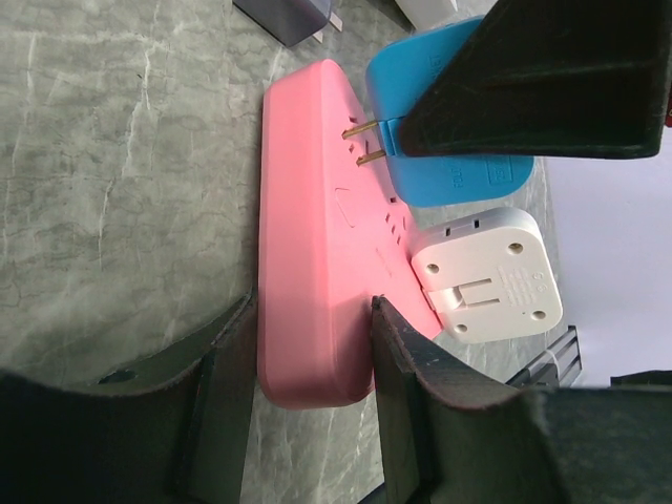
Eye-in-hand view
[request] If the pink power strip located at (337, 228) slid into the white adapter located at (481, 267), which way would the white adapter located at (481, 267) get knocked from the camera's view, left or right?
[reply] right
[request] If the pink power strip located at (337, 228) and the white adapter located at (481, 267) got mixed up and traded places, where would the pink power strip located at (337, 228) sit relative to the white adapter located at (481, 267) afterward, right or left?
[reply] right
